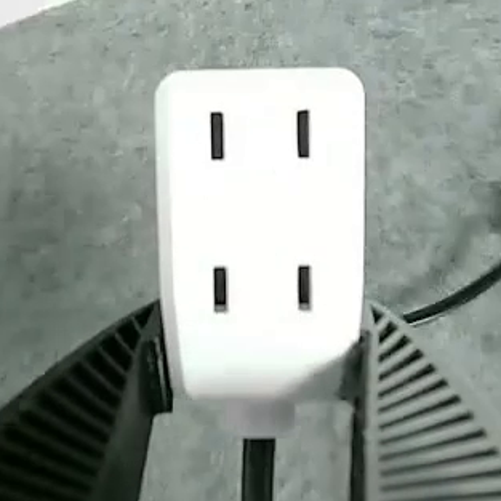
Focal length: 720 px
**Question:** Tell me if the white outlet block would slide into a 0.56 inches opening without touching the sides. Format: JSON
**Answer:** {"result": false}

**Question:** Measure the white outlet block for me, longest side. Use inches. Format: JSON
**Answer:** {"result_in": 2.1}

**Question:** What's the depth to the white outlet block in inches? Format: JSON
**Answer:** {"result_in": 4.4}

